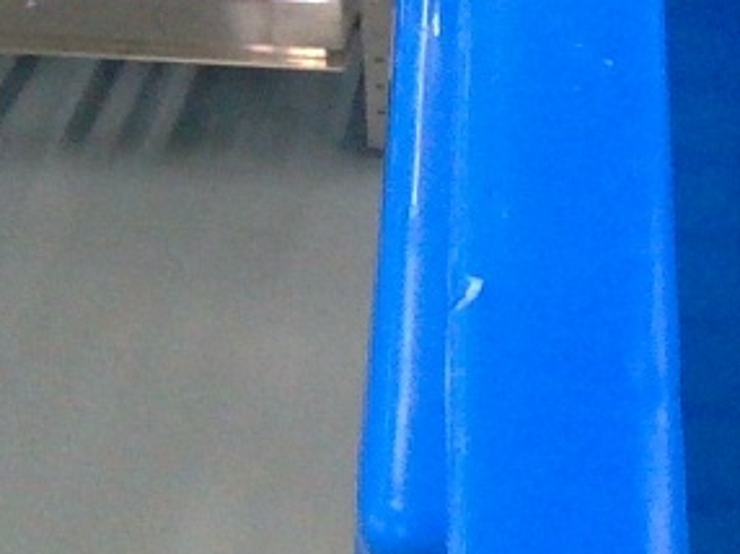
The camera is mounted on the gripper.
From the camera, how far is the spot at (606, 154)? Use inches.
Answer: 2.8
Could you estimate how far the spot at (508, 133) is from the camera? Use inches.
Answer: 2.9
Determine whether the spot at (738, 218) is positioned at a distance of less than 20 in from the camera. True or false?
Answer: True.
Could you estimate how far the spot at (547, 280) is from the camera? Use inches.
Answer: 2.7
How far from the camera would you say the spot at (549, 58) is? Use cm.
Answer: 7.6
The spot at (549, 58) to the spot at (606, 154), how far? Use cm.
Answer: 0.9
